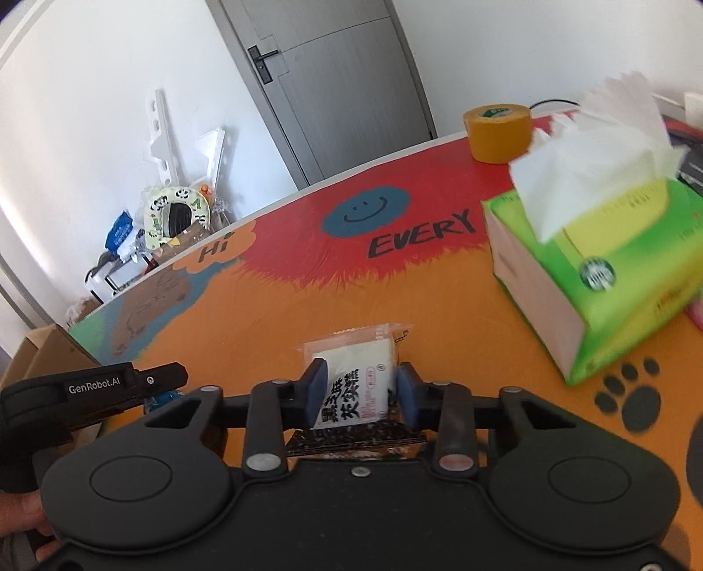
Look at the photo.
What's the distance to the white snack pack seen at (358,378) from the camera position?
about 129 mm
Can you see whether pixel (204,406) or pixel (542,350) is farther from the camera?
pixel (542,350)
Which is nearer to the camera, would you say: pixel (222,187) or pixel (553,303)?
pixel (553,303)
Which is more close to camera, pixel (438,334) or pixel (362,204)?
pixel (438,334)
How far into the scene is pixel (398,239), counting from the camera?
about 277 mm
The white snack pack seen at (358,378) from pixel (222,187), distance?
about 1881 mm
